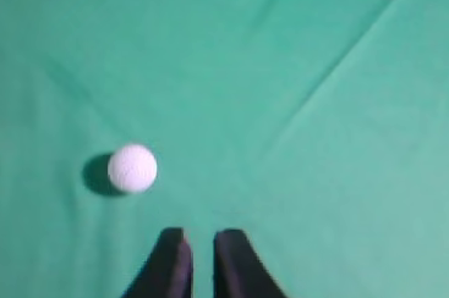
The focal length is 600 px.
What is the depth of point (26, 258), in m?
0.484
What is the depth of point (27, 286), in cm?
47.5
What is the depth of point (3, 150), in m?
0.522
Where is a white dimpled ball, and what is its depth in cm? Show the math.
Position in the image: (133, 164)
Endpoints: (108, 168), (157, 168)
Span in pixels = 157 - 108 = 49 px
Actual span: about 4.0 cm
Depth = focal length * actual span / span in pixels = 600 * 4.0 / 49 = 49.0 cm
